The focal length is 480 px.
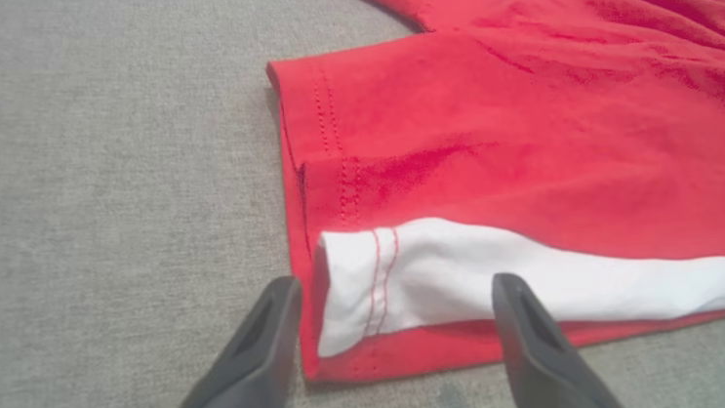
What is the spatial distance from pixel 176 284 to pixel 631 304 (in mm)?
134

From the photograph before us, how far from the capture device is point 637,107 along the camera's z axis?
0.214 m

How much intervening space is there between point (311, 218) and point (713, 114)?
0.201 metres

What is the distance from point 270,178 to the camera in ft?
0.540

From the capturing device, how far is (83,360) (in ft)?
0.389

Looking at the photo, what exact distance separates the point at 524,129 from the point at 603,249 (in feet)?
0.201

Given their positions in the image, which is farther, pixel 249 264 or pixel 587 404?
pixel 249 264

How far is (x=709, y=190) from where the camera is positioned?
0.194m

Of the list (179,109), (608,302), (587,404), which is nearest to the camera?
(587,404)

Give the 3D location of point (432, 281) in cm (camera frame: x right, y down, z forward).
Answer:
(1.7, 1.9, 11.8)

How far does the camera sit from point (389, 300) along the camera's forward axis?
0.379 feet

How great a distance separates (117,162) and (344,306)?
0.319 ft

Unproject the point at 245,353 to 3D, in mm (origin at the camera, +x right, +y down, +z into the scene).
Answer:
(-20, 26, 83)

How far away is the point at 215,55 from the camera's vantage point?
0.681ft

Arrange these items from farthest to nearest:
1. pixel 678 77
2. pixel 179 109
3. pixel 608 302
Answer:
pixel 678 77
pixel 179 109
pixel 608 302

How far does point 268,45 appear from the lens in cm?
21.9

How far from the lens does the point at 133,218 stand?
0.146 m

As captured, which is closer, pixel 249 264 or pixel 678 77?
pixel 249 264

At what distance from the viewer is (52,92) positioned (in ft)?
0.583

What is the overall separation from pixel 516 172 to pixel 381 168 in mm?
57

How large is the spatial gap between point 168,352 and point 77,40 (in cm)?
14.6

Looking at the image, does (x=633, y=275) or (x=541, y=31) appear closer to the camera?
(x=633, y=275)

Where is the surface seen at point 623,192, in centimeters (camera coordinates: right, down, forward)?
(9.7, -0.4, 17.4)
